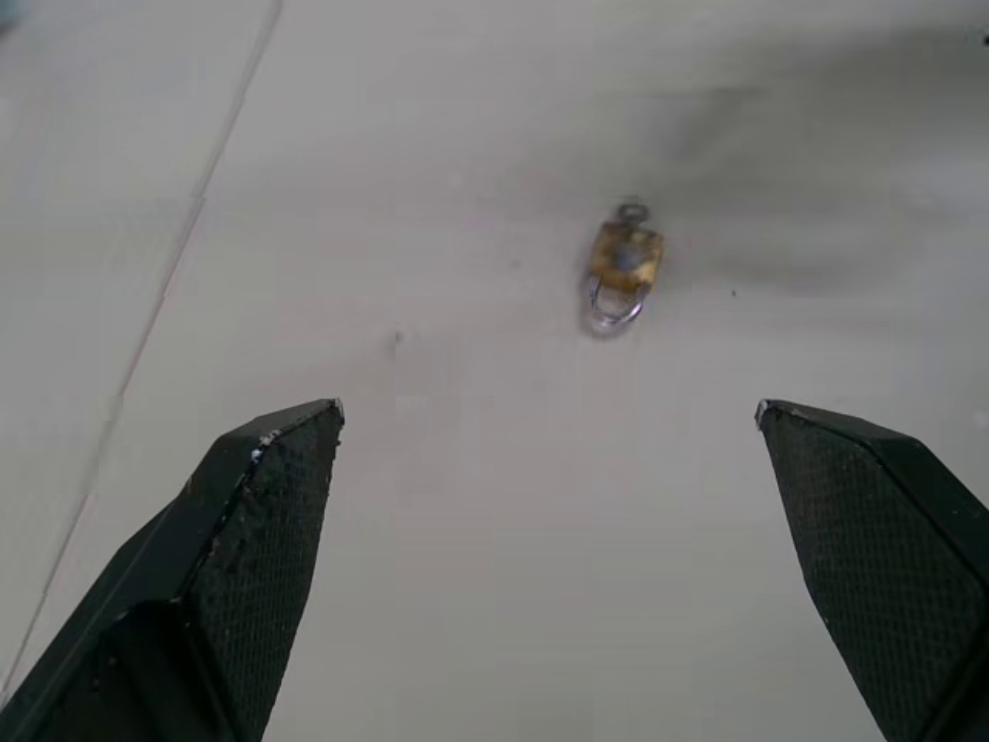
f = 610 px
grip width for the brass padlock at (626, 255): 2 cm
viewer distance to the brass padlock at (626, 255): 21 cm
